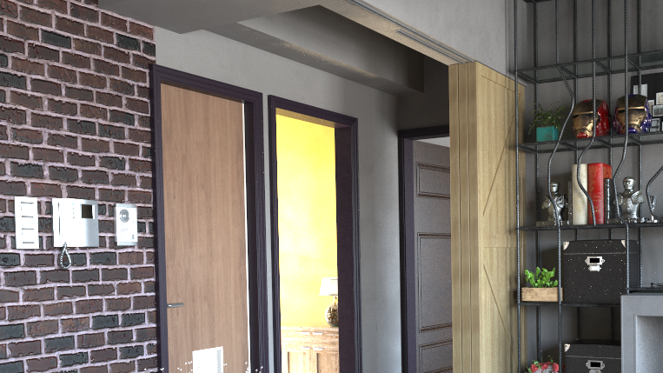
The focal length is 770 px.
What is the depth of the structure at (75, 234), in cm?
410.1
